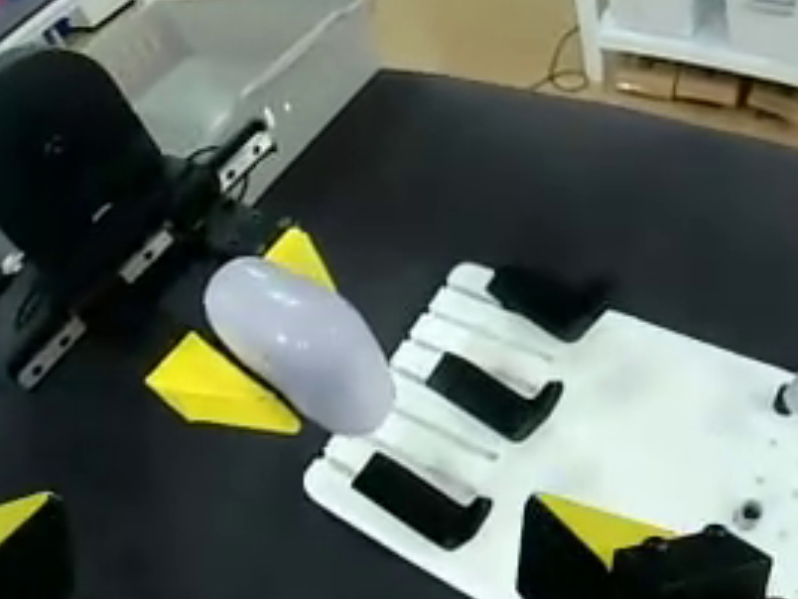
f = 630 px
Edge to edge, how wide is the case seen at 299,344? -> ~2.7 cm
